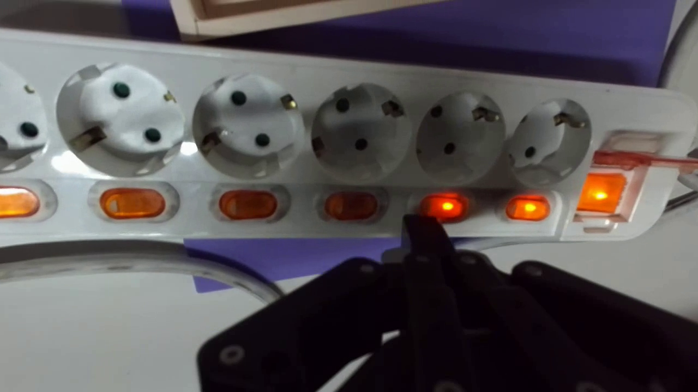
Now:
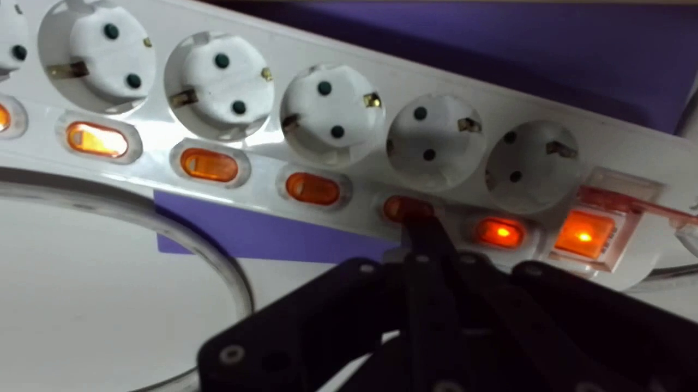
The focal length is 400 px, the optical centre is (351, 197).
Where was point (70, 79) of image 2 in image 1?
[90, 147]
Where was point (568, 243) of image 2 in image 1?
[587, 204]
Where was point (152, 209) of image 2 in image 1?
[185, 255]
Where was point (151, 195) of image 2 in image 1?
[182, 241]
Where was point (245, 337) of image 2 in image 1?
on the gripper
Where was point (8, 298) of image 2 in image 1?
[52, 371]
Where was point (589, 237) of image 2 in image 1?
[605, 195]
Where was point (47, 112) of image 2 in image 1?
[76, 186]
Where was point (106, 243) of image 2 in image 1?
[143, 296]
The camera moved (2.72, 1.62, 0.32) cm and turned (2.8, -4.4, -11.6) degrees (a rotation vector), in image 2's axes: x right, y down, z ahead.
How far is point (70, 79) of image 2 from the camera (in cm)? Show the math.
Same point in image 1: (90, 147)
Lens distortion: small
Without the rotation = (90, 147) rotated by (-2.8, 4.4, 11.6) degrees = (146, 123)
Shift in x = 146 - 70 = 76 px
Pixels from centre = 146 - 351 = -205 px
Depth = (focal length × move right - pixels from centre × move ahead) / shift = (400 × 2.72 - (-205) × 0.32) / 76 = (1088 - (-65.6)) / 76 = 1153.6 / 76 = 15.2 cm
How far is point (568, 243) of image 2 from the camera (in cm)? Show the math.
Same point in image 1: (587, 204)
Lens distortion: small
Without the rotation = (587, 204) rotated by (-2.8, 4.4, 11.6) degrees = (623, 278)
Shift in x = 623 - 568 = 55 px
Pixels from centre = 623 - 351 = 272 px
Depth = (focal length × move right - pixels from centre × move ahead) / shift = (400 × 2.72 - 272 × 0.32) / 55 = (1088 - 87.04) / 55 = 1000.96 / 55 = 18.2 cm
